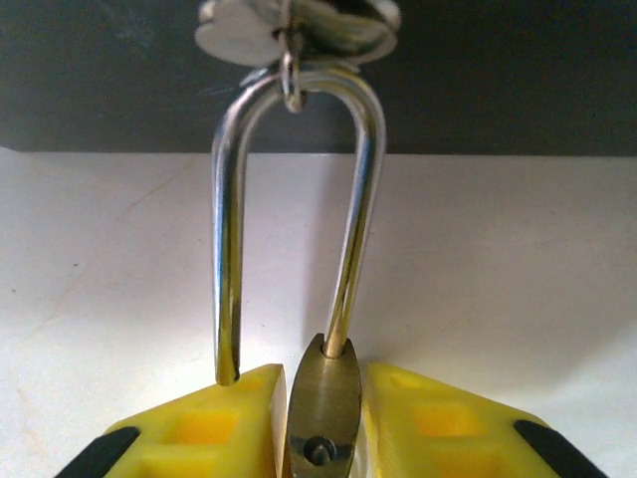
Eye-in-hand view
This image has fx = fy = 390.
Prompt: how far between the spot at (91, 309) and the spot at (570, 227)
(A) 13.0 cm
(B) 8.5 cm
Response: (A)

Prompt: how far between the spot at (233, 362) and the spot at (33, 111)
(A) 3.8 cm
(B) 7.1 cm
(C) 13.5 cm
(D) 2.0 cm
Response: (B)

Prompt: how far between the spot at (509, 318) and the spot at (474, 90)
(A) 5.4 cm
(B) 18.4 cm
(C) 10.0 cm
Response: (A)

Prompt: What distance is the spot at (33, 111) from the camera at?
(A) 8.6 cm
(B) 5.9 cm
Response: (A)

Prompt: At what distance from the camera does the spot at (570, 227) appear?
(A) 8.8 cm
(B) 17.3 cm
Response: (A)

